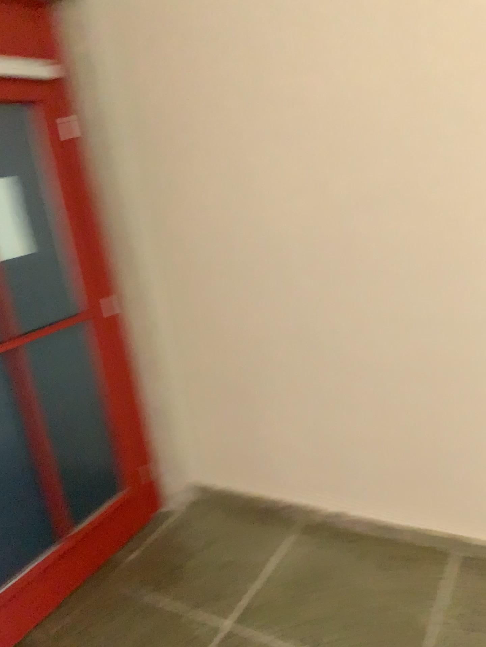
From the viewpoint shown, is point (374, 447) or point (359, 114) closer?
point (359, 114)

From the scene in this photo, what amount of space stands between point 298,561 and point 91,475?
0.99m

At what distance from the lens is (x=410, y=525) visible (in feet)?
7.44

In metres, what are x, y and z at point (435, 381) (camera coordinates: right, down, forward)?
(0.73, 0.25, 2.04)

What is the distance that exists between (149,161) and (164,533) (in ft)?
5.70

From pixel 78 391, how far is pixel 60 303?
40 centimetres

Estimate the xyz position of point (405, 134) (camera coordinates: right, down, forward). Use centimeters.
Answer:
(55, -62, 183)

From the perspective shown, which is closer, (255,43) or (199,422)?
(255,43)

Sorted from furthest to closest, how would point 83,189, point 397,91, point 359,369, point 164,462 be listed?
point 164,462 → point 83,189 → point 359,369 → point 397,91

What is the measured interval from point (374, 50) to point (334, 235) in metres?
0.64

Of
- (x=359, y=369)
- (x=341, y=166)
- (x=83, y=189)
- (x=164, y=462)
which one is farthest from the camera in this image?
(x=164, y=462)

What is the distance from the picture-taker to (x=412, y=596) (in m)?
1.98

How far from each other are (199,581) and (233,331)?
3.48 feet

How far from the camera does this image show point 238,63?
2.06m

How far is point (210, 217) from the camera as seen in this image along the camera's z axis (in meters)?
2.34

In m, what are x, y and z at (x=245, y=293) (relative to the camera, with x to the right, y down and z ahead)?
(0.02, -0.10, 2.36)

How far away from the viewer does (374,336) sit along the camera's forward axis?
6.91ft

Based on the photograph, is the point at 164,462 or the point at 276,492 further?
the point at 164,462

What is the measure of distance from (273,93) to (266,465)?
5.39 ft

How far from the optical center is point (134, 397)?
263 cm

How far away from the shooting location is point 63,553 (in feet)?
7.40

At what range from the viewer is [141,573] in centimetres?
233

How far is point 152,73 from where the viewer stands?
226 cm
